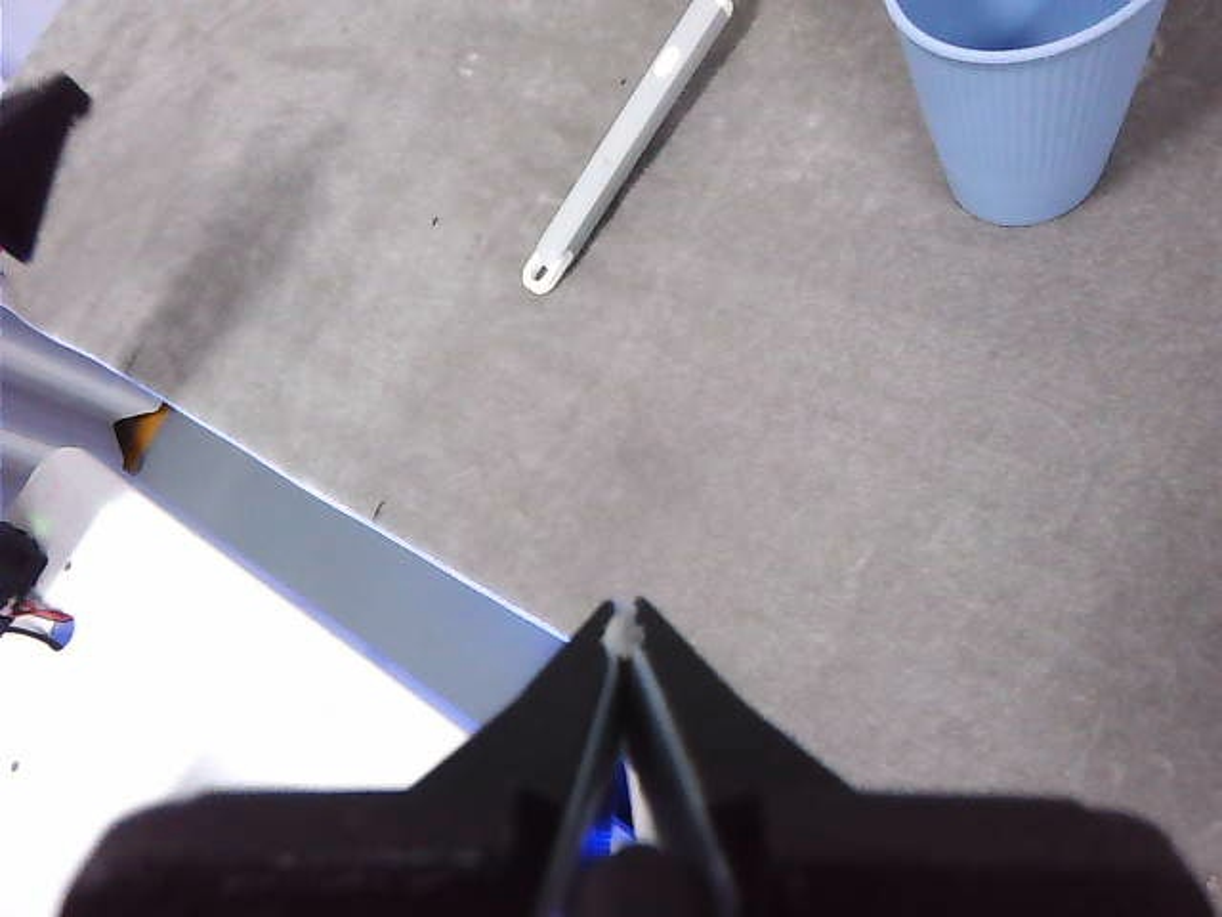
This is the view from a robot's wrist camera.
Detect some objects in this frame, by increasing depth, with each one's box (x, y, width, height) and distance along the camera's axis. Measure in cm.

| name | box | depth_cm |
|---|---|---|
| light blue plastic cup | [884, 0, 283, 225] | 25.6 |
| white plastic handle | [521, 0, 212, 294] | 39.9 |

